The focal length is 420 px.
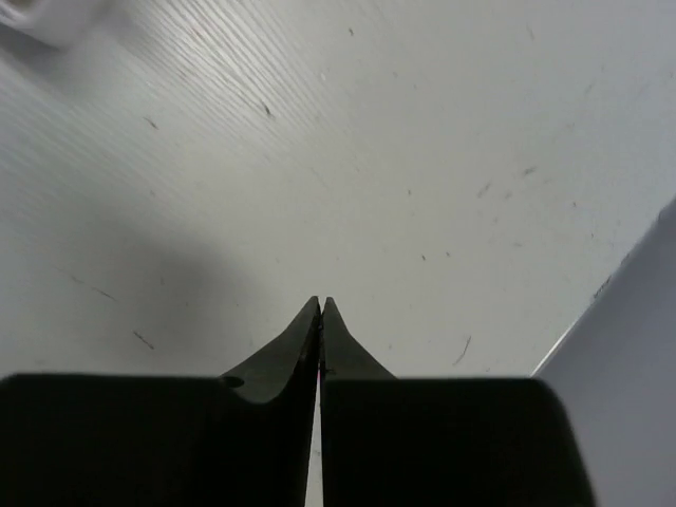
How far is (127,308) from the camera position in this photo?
239 mm

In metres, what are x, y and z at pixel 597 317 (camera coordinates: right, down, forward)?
(0.273, 0.061, 0.431)

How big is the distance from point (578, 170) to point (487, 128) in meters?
0.11

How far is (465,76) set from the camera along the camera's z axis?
27.6 centimetres

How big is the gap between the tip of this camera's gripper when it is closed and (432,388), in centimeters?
11.7

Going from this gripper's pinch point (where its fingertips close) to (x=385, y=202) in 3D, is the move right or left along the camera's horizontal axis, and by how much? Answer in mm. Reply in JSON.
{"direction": "right", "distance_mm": 38}

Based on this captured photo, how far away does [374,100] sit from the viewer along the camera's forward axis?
0.26 metres

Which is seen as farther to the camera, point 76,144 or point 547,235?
point 547,235

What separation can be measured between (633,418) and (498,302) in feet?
0.56

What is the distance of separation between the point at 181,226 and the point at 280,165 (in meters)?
0.07

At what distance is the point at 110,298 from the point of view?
234 mm

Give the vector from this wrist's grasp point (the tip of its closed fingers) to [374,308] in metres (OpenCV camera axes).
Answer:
(0.033, 0.020, 0.156)

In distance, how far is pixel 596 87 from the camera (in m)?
0.32

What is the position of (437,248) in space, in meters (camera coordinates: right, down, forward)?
(0.075, -0.008, 0.311)

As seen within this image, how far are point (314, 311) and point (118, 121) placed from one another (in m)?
0.16

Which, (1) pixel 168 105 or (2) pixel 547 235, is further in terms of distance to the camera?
(2) pixel 547 235

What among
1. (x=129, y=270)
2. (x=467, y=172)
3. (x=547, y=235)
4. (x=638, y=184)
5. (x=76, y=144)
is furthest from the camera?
(x=638, y=184)

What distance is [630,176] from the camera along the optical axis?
0.37 metres

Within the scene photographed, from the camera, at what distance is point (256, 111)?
23.3cm

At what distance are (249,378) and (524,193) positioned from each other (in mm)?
308

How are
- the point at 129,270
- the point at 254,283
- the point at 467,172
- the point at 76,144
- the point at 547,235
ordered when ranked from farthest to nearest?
the point at 547,235 → the point at 467,172 → the point at 254,283 → the point at 129,270 → the point at 76,144

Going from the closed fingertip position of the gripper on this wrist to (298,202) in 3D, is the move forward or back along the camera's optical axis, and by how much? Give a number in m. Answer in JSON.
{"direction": "forward", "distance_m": 0.110}

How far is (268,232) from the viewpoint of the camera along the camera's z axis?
0.26 meters

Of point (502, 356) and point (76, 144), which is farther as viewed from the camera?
point (502, 356)

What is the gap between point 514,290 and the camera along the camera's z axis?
35.7 cm

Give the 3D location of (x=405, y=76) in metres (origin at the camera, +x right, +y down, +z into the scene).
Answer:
(0.042, -0.116, 0.260)

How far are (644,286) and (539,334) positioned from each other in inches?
5.65
